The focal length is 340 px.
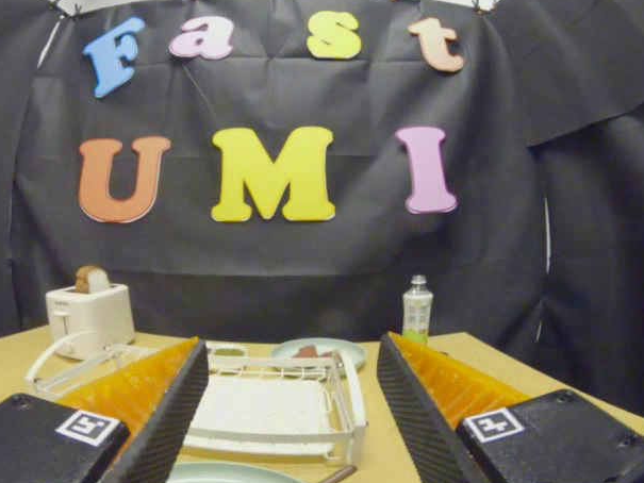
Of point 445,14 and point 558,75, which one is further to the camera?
point 445,14

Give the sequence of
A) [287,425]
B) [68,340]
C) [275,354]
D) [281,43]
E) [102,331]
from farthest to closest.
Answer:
[281,43], [275,354], [102,331], [68,340], [287,425]

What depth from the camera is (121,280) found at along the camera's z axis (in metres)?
0.894

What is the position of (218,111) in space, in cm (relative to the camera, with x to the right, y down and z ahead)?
(-31.4, -45.4, 94.6)

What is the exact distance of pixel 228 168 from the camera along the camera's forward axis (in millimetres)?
955

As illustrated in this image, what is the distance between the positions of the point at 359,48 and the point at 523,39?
0.639 meters

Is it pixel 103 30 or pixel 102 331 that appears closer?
pixel 102 331

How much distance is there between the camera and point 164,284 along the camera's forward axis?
35.94 inches

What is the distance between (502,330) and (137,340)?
107.1 centimetres

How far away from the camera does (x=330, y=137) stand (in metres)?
0.992

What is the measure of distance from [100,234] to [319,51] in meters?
0.992

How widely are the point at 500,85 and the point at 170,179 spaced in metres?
1.197

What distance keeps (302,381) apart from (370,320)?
0.445m

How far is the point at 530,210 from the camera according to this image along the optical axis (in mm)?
990

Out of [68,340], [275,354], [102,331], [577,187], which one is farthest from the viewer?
[577,187]

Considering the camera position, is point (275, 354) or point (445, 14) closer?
point (275, 354)

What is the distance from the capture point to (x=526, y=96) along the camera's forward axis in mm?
965

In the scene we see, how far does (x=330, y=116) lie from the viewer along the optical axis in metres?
0.997

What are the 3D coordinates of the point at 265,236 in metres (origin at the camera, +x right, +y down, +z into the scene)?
(-0.158, -0.014, 0.961)

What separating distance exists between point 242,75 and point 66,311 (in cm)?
92.0

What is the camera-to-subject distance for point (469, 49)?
39.60 inches

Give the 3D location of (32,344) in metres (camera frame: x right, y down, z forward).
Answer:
(-0.653, 0.305, 0.542)

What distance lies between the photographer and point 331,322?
0.957m
